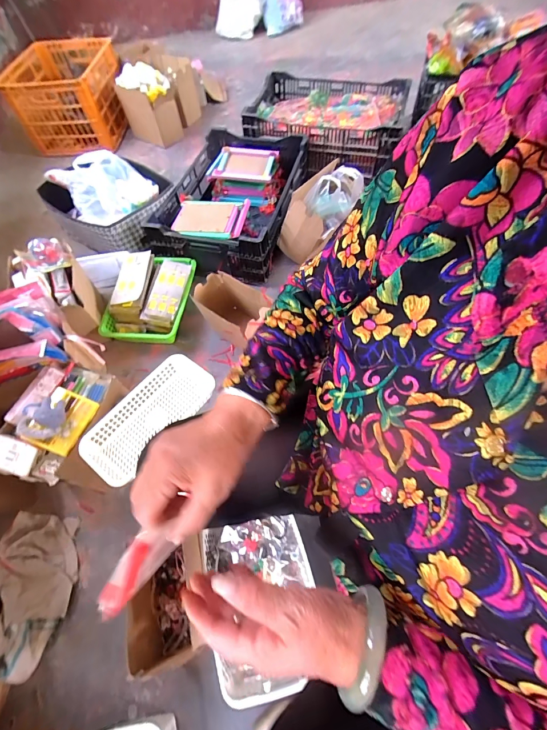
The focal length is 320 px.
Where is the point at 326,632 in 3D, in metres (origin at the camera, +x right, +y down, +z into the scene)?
(0.037, 0.185, 0.221)

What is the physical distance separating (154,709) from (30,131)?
2405 millimetres

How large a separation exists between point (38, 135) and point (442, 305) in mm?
2320

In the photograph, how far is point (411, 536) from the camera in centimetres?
22.2

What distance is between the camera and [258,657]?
0.22 meters

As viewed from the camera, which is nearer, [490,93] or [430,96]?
[490,93]

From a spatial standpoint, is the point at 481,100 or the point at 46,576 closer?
the point at 481,100

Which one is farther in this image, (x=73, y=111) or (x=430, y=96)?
(x=73, y=111)

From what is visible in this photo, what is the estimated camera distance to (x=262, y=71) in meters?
2.11

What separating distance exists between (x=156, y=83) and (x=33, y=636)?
2063 millimetres

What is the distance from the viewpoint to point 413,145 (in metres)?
0.20

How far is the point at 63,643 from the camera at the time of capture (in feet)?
2.17

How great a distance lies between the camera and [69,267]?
35.34 inches

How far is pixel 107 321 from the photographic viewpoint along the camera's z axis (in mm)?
977

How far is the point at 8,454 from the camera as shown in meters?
0.61

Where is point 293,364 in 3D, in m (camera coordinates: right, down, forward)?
(0.020, -0.001, 0.328)

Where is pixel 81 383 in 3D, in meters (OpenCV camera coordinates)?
(-0.425, 0.041, 0.708)

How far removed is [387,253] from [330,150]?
50.55 inches

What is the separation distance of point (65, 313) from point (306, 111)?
124.0 centimetres

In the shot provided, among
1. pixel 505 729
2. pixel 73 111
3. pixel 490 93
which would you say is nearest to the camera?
pixel 490 93

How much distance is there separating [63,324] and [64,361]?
0.441 ft

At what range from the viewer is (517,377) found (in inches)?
5.80

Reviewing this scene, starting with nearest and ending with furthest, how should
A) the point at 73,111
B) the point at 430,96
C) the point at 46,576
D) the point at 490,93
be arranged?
the point at 490,93 < the point at 46,576 < the point at 430,96 < the point at 73,111
